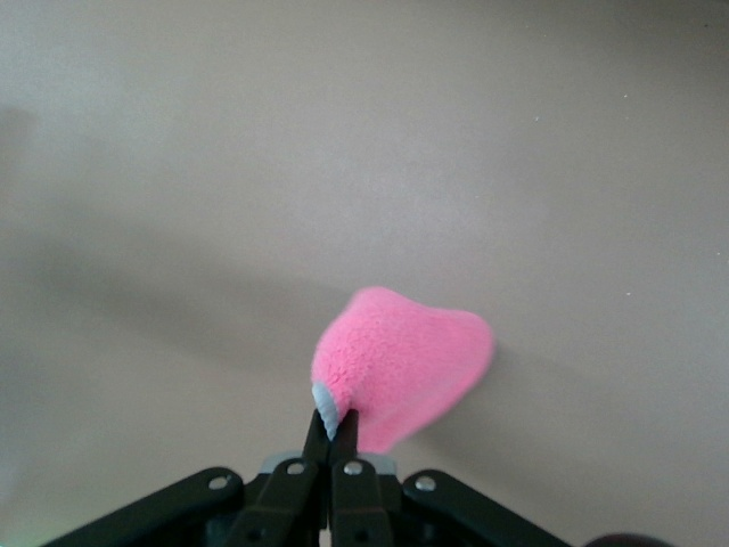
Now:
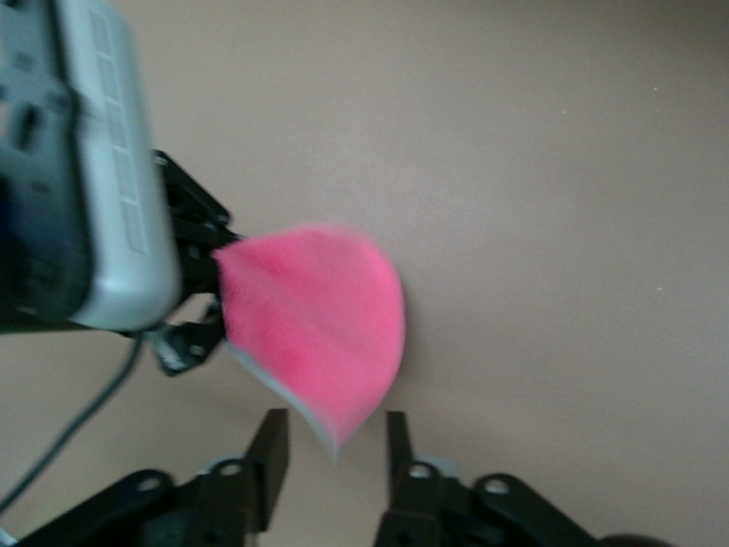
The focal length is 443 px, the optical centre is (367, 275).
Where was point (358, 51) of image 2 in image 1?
[333, 57]
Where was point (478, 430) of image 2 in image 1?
[451, 434]
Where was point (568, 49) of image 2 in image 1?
[540, 56]
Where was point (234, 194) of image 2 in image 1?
[210, 199]
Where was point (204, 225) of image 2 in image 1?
moved
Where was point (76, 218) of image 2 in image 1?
moved
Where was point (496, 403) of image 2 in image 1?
[467, 408]
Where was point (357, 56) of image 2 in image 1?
[332, 62]
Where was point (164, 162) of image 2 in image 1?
moved
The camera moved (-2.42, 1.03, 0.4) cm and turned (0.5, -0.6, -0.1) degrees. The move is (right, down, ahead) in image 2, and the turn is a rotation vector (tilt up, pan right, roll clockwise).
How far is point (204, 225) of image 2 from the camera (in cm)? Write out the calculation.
In image 1: it moved, so can't triangulate
Estimated depth: about 24.2 cm
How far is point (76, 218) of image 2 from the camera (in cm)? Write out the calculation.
In image 1: it moved, so can't triangulate
Estimated depth: about 14.9 cm
